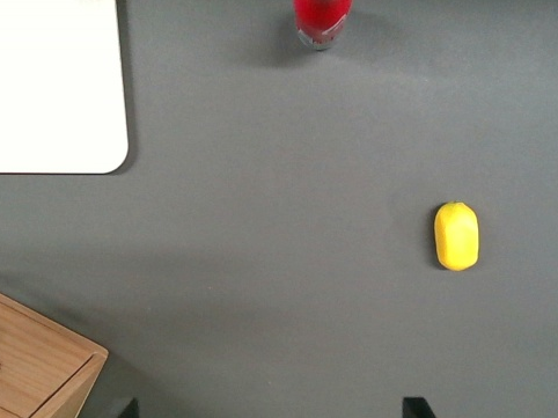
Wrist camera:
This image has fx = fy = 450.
the small yellow lemon-like fruit real-world length = 79 mm
width (the small yellow lemon-like fruit) = 47 mm
